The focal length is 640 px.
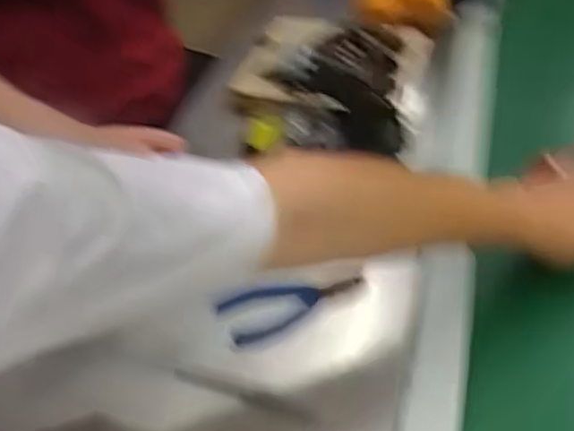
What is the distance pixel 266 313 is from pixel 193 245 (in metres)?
0.219

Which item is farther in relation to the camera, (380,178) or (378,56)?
(378,56)

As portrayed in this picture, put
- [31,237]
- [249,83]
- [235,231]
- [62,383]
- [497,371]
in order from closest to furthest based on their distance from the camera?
[31,237] < [235,231] < [62,383] < [249,83] < [497,371]

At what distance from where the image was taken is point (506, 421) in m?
0.943

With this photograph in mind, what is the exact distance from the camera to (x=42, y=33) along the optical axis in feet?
3.110

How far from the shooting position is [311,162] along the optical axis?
0.382m

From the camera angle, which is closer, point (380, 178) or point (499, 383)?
point (380, 178)

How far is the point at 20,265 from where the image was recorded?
10.26 inches

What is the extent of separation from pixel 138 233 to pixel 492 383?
0.778 m

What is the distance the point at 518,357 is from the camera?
36.52 inches

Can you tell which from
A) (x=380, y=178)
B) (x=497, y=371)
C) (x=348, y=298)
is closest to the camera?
(x=380, y=178)

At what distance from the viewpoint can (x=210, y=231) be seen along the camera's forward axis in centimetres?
31.9

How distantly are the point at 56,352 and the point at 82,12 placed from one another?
588 millimetres

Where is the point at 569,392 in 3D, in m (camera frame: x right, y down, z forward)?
(0.393, 0.248, 0.917)

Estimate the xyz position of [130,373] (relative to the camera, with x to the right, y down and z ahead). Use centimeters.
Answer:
(-12.2, 12.3, 48.4)

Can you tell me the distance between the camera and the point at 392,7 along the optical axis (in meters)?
0.932

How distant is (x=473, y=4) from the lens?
3.101 ft

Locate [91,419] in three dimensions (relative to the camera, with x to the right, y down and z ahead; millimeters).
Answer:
(-157, 164, 495)

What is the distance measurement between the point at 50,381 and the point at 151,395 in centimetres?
8.0

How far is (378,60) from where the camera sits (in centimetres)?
76.9

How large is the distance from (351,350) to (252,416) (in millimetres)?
94

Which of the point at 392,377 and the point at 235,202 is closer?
the point at 235,202

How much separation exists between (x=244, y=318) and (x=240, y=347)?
0.102ft
